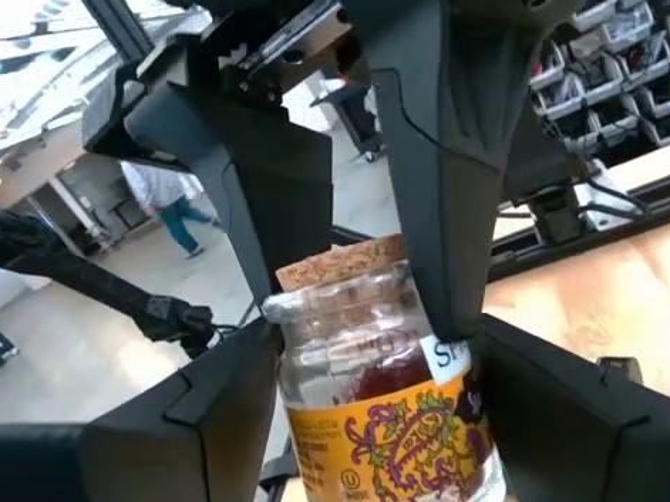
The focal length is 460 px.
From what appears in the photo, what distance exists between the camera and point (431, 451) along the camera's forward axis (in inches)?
3.26

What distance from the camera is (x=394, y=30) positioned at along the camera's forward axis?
0.085m

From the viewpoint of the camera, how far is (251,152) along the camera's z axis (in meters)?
0.127

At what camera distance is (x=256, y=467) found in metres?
0.085

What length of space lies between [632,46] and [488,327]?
2186 millimetres

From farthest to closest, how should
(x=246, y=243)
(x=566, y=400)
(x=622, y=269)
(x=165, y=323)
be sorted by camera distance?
(x=165, y=323) > (x=622, y=269) > (x=246, y=243) > (x=566, y=400)

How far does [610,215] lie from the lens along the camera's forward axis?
0.558 meters

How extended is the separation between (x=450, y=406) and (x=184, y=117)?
0.314 ft

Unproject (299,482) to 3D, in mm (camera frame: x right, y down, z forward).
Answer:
(-39, 253, 497)

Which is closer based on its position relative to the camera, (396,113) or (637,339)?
(396,113)

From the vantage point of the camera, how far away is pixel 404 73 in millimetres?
85

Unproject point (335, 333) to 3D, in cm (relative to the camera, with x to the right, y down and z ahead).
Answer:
(0.0, 1.6, 8.7)

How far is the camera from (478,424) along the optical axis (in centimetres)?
8.9

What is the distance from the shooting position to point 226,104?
0.129 m

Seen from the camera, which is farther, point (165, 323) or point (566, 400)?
point (165, 323)

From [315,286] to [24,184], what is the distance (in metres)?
5.224

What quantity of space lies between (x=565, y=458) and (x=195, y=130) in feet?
0.360
